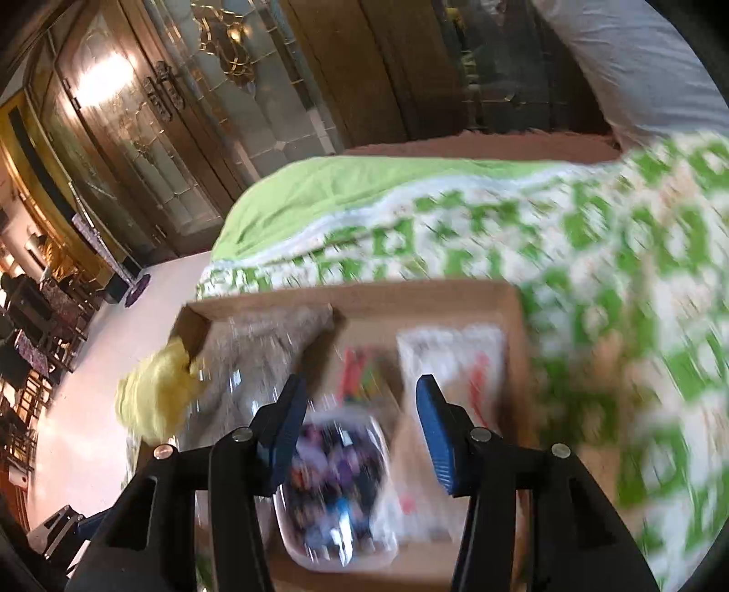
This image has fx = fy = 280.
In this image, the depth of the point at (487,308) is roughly 17cm.
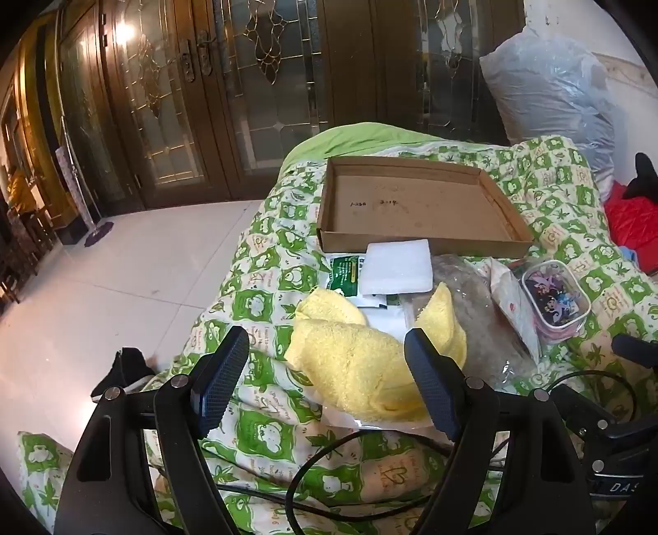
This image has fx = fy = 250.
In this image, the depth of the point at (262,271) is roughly 28cm.
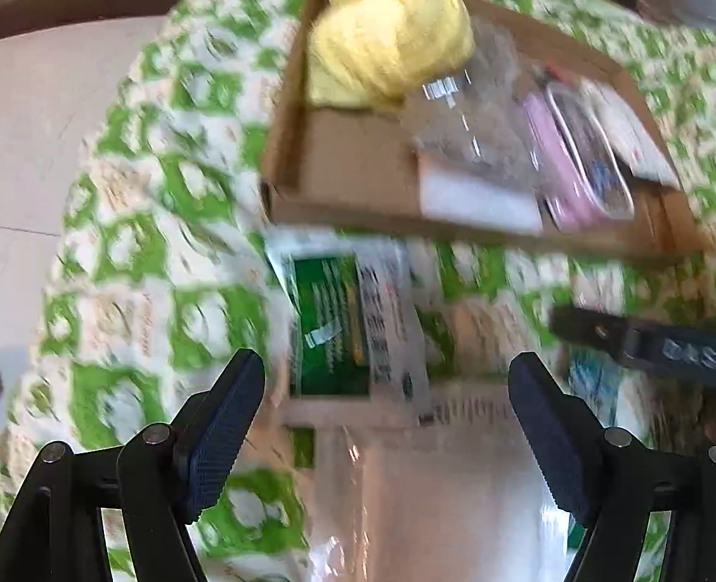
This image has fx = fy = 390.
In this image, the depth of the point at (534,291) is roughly 20cm.
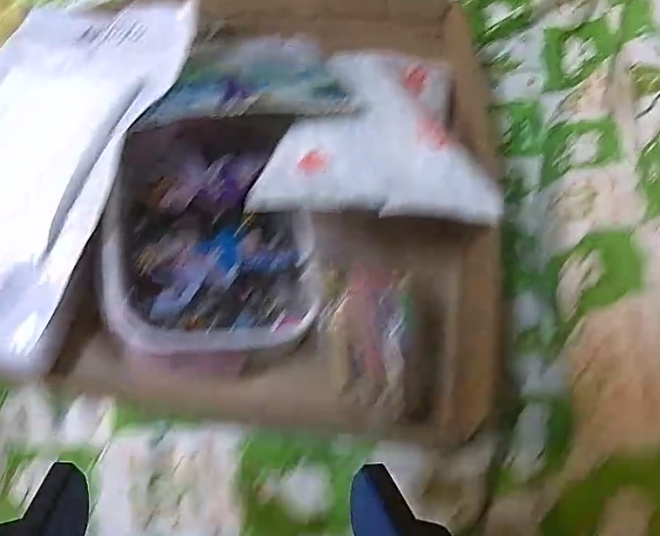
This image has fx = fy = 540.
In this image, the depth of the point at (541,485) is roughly 14cm.
